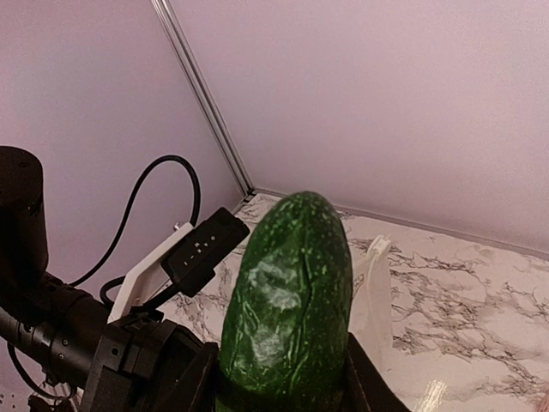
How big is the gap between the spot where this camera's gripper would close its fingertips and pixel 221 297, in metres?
0.505

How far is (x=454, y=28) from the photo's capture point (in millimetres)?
291

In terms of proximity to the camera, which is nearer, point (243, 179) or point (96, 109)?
point (96, 109)

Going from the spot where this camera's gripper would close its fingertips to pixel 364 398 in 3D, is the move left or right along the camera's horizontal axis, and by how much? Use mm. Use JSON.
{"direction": "right", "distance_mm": 22}

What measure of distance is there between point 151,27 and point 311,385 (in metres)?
0.768

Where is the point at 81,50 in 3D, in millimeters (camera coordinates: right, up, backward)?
(-396, 328, -489)

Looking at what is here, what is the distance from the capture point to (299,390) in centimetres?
6.2

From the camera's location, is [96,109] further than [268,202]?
No

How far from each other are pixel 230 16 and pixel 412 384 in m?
0.712

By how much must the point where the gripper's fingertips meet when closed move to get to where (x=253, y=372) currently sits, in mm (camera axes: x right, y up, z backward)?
(-4, 11, 30)

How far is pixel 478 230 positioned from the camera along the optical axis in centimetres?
45.8

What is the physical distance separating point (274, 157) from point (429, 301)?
1.599 ft

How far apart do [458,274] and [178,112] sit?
0.706 m

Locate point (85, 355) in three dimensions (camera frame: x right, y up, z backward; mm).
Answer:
(-97, -81, -122)

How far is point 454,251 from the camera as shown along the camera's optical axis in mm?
454

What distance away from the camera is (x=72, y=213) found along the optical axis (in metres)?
0.543

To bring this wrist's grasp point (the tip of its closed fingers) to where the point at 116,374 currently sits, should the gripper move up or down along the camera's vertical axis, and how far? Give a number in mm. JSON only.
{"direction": "down", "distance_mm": 24}

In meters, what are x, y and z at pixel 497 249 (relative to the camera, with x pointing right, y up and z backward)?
(0.409, -0.081, -0.413)

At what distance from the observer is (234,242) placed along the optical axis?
16.7 cm

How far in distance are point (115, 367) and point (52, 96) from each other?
595mm

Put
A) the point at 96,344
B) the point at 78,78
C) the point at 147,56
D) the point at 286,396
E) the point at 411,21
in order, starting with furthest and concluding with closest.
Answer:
the point at 147,56, the point at 78,78, the point at 411,21, the point at 96,344, the point at 286,396

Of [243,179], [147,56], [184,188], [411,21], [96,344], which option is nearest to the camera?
[96,344]

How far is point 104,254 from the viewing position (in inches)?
23.89

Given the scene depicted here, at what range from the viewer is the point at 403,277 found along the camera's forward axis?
0.459 m

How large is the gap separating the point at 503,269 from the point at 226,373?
51.9cm

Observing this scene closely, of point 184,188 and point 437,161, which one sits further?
point 184,188

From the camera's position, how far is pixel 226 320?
7.3 cm
